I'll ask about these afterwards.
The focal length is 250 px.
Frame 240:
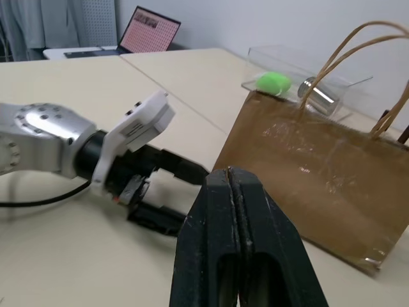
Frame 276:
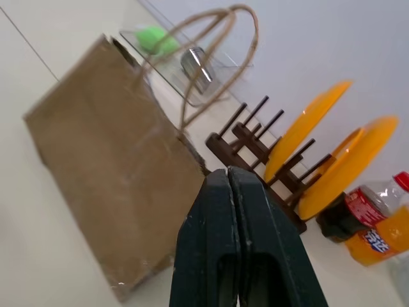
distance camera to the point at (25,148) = 248 mm.
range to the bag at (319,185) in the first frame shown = 279 mm.
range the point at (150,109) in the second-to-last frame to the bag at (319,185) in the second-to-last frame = 200 mm.
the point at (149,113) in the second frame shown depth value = 206 mm.
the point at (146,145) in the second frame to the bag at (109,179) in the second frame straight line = 47 mm.
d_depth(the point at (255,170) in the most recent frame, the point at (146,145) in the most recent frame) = 227 mm.
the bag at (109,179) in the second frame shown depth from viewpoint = 219 mm.
